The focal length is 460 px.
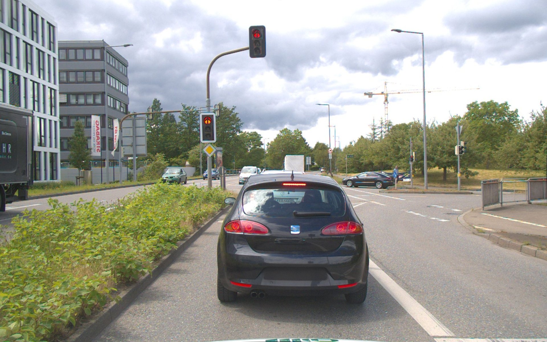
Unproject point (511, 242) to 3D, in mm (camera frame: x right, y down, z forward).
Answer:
(4794, 1452, 9437)

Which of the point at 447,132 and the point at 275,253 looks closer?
the point at 275,253

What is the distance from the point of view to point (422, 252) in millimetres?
8695

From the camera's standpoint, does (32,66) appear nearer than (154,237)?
No

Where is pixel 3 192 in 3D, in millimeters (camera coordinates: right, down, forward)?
(-8770, 728, 14687)

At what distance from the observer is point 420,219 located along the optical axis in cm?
1454

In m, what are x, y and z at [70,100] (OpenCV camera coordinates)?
(-32.51, -10.14, 71.96)

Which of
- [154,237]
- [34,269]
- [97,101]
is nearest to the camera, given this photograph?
[34,269]

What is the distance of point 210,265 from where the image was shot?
7.40m

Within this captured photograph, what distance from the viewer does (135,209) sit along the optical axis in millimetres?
10452

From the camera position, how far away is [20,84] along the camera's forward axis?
45.7m

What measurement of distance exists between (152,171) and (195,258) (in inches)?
2371

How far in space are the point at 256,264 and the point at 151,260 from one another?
7.16 ft

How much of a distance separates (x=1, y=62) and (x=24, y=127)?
3202 centimetres

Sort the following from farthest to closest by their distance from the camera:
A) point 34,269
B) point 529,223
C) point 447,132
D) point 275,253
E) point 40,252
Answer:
1. point 447,132
2. point 529,223
3. point 40,252
4. point 34,269
5. point 275,253

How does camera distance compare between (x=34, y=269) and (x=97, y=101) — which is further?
(x=97, y=101)

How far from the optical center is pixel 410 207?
1891 cm

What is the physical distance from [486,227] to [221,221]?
7231 millimetres

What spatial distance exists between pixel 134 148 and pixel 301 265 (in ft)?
131

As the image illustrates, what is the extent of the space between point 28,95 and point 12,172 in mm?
36769

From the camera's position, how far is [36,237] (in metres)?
6.85

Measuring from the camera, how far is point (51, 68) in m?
52.4

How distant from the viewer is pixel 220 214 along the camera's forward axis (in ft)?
47.7
